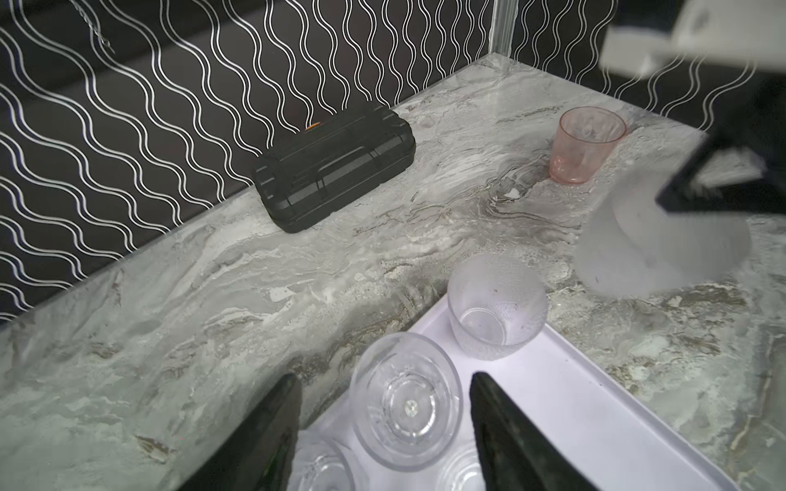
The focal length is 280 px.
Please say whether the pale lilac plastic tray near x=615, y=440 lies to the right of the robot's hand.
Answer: yep
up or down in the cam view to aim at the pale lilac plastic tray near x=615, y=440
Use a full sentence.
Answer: In this camera frame, the fingers aim at the pale lilac plastic tray near x=615, y=440 once they move down.
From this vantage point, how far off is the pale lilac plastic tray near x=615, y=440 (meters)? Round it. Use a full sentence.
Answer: Measured from the camera, the pale lilac plastic tray near x=615, y=440 is 0.24 meters away.
